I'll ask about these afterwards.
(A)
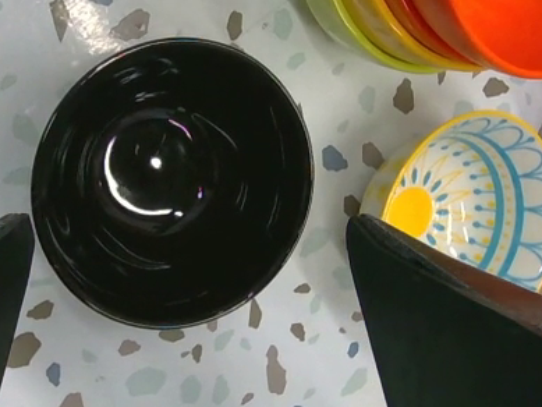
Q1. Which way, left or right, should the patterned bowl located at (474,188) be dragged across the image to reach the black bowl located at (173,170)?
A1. left

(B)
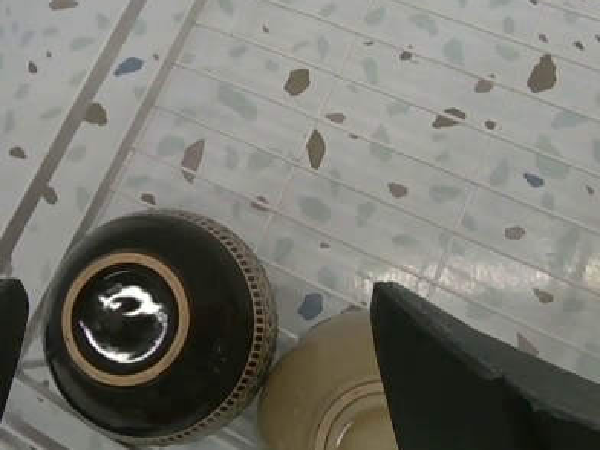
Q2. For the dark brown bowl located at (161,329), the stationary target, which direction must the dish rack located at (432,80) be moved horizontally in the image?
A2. left

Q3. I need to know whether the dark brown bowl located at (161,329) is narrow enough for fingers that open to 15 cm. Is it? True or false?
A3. true

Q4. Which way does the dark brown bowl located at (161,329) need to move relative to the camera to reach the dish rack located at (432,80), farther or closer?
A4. farther

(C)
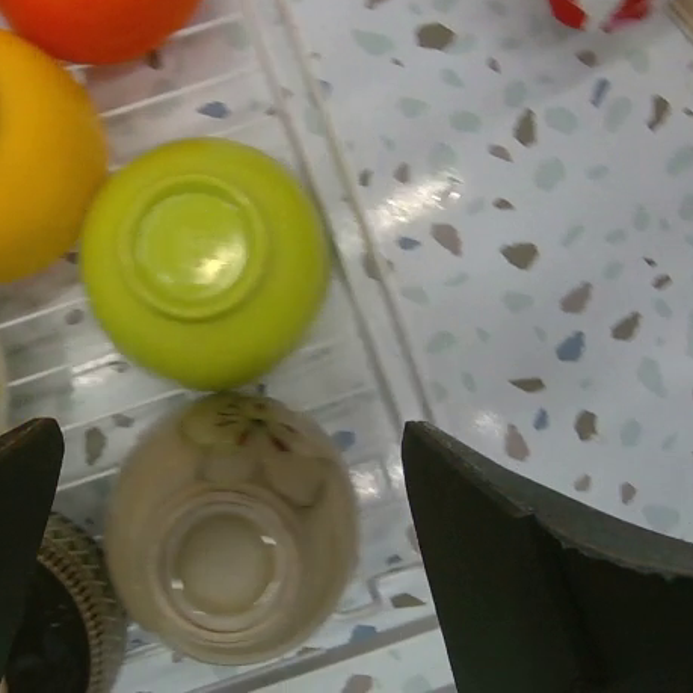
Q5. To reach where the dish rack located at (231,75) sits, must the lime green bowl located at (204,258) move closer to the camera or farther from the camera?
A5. farther

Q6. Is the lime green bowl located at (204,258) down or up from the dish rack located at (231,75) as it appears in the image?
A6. down

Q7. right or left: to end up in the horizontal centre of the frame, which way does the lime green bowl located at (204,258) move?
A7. right

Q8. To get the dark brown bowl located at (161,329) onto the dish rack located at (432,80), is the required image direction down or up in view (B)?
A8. up

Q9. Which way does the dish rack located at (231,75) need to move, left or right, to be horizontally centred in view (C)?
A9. right

